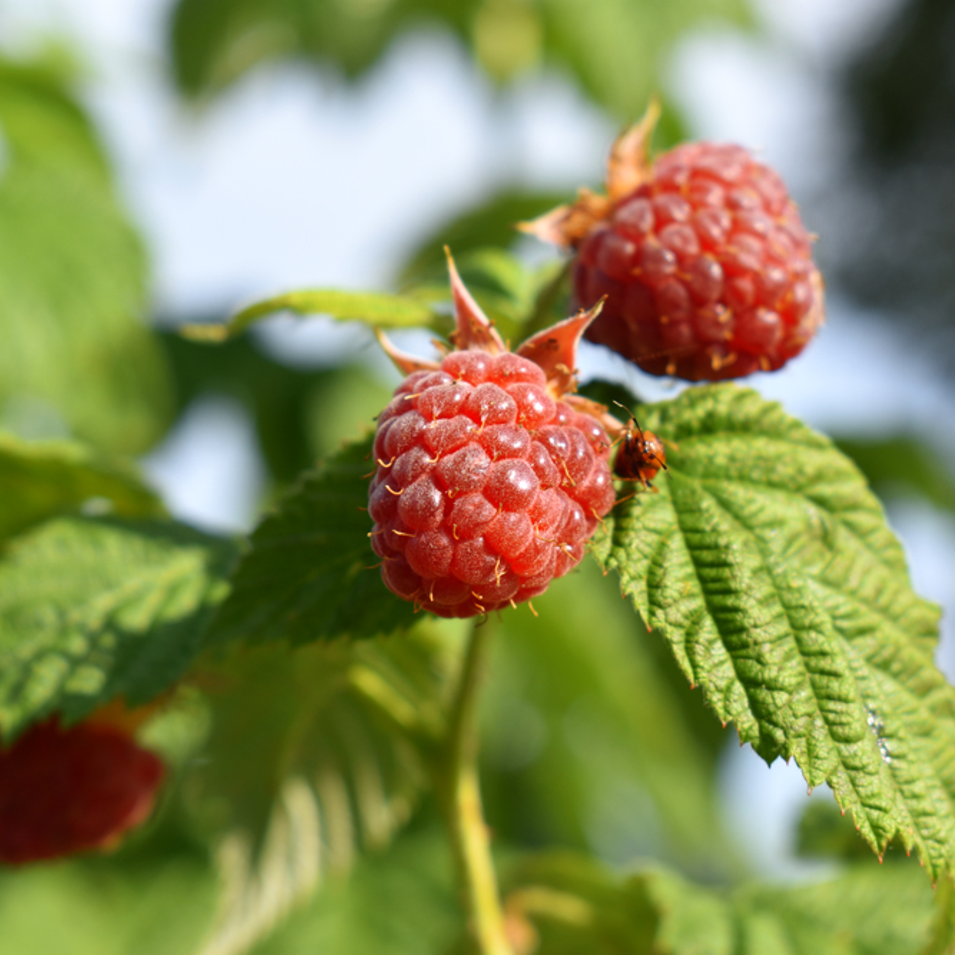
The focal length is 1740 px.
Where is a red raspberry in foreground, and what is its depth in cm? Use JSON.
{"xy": [486, 470], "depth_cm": 11.2}
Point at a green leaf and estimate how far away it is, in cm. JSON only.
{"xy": [798, 617], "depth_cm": 11.5}
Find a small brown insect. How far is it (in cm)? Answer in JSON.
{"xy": [639, 453], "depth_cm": 11.9}
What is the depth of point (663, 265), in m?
0.126
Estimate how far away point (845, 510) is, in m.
0.120
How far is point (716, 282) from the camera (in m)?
0.127
